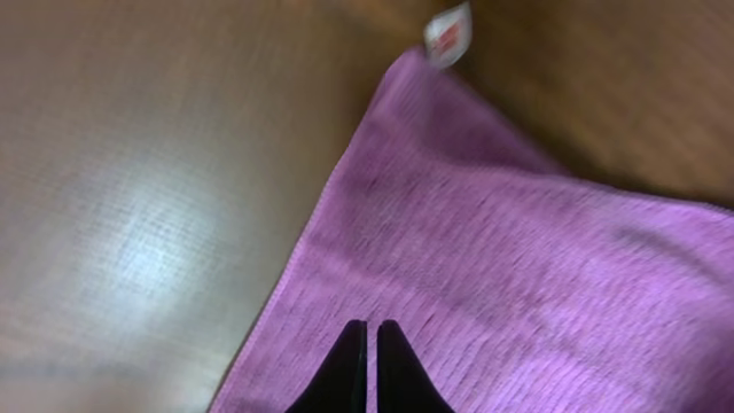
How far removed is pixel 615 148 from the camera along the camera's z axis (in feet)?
0.646

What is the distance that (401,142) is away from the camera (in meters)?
0.173

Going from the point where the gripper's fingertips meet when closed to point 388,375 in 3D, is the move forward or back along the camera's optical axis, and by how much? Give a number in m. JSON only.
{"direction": "back", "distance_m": 0.030}

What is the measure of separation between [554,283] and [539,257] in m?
0.020

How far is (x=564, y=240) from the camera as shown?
203mm

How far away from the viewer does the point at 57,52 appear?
140mm

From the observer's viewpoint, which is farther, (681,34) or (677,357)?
(677,357)

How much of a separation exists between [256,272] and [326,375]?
4.65 inches

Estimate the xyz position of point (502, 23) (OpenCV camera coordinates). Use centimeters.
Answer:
(6.1, -8.5, 17.0)

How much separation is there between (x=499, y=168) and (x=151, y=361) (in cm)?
19.1

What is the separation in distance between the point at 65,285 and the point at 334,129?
134mm

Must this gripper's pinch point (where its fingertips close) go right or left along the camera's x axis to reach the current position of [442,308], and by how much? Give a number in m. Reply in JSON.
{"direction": "right", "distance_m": 0.039}

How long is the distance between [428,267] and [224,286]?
9.9 cm

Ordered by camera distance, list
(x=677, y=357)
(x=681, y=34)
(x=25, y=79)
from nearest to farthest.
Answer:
(x=25, y=79), (x=681, y=34), (x=677, y=357)

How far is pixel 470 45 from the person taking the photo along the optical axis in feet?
0.557

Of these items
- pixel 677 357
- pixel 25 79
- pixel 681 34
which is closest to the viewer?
pixel 25 79

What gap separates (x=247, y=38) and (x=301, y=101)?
1.28 inches

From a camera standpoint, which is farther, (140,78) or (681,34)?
(681,34)

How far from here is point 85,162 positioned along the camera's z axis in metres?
0.150

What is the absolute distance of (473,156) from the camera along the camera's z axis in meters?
0.182

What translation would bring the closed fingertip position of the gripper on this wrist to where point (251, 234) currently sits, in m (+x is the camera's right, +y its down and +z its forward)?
(-0.053, -0.021, 0.074)

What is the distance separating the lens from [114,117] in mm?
148

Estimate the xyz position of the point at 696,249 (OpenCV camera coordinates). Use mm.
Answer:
(199, 26, 224)

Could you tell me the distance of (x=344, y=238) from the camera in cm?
17.8

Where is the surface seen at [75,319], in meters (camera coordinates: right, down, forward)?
(-0.130, 0.050, 0.162)

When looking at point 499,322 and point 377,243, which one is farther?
point 499,322

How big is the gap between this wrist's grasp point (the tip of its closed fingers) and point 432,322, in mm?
113
